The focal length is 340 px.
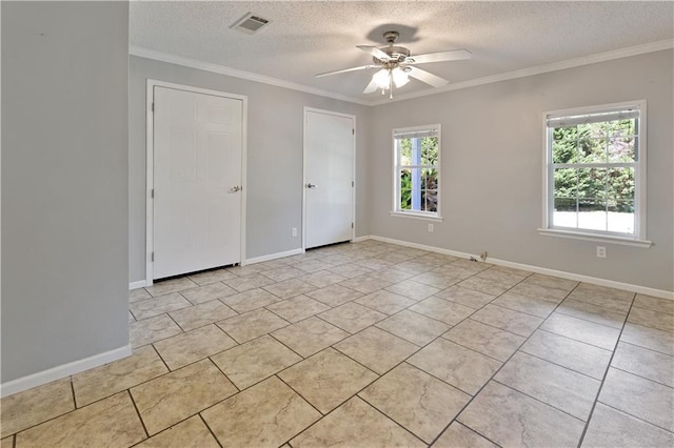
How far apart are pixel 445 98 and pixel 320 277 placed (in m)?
3.09

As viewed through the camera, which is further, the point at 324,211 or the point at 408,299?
the point at 324,211

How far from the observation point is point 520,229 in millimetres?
4191

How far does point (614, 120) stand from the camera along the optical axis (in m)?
3.45

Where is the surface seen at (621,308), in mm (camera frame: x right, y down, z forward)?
(2524, 751, 2994)

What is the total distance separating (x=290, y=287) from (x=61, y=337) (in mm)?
1926

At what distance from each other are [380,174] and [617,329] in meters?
3.91

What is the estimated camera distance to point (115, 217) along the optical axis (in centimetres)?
210

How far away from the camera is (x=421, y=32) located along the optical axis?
9.56 ft

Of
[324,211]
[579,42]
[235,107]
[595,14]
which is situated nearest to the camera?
[595,14]

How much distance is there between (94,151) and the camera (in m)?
1.99

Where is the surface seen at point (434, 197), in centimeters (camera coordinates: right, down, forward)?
(149, -41, 516)

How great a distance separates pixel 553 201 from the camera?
3953mm

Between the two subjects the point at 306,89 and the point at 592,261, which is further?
the point at 306,89

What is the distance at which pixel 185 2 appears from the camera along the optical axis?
8.20 feet

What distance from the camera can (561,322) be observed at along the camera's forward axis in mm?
2717

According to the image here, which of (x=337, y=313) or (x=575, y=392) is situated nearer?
(x=575, y=392)

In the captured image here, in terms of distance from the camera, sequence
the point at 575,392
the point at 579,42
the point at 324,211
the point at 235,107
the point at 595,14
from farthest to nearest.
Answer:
the point at 324,211, the point at 235,107, the point at 579,42, the point at 595,14, the point at 575,392

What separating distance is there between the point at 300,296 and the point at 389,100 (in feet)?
12.2

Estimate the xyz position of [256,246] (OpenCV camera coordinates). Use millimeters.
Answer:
(-1070, 301, 4488)

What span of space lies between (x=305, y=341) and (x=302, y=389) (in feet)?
1.80

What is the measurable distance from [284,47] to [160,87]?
4.52ft

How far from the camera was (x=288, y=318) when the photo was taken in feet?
9.09
